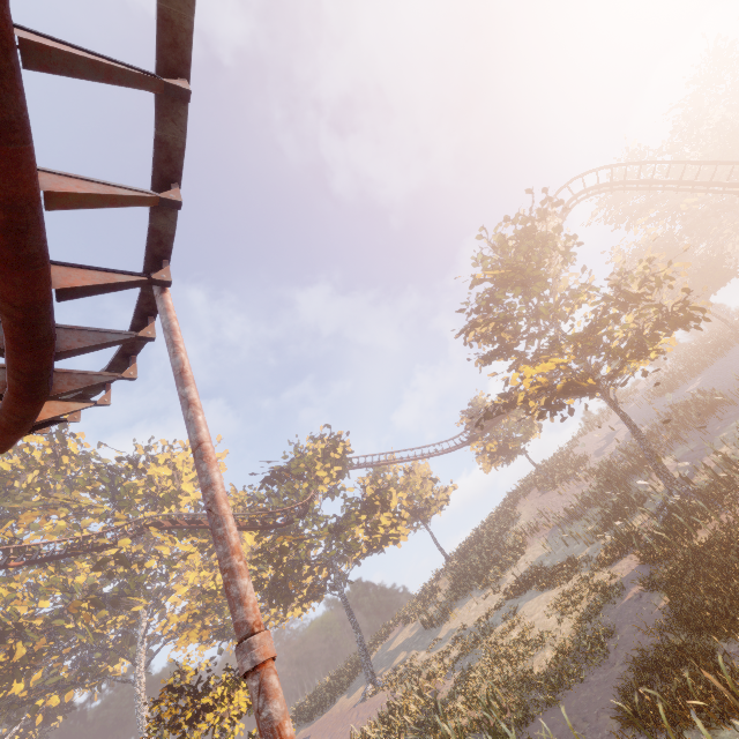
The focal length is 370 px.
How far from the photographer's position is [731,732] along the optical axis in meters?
6.81

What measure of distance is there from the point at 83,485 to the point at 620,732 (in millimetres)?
44180

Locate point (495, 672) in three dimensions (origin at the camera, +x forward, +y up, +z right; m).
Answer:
(16.02, -13.14, 5.48)

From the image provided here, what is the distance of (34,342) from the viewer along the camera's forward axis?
3287 mm

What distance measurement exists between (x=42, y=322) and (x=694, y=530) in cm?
2047

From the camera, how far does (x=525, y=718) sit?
11234mm

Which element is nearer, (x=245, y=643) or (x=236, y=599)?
(x=245, y=643)

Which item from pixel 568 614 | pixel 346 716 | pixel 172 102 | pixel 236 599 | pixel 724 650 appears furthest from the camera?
pixel 346 716

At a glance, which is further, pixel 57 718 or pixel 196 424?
pixel 57 718

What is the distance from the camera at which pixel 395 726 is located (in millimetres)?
17094

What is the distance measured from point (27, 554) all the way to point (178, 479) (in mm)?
16703

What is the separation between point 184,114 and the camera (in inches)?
128

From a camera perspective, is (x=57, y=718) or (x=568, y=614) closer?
(x=568, y=614)

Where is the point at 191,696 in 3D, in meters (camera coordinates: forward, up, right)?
(14.14, -12.53, -6.83)

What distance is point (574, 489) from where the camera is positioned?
33000 mm

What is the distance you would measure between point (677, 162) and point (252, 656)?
3868 centimetres

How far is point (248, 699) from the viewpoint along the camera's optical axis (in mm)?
13492

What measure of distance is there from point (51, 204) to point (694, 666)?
1374cm

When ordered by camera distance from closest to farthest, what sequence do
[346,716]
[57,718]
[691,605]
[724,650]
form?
[724,650], [691,605], [346,716], [57,718]

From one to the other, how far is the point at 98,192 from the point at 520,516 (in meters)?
43.0

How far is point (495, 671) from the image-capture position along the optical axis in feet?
52.9

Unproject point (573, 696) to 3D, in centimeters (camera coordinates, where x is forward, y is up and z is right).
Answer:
(1078, -955, 595)

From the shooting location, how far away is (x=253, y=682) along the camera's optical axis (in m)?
1.96
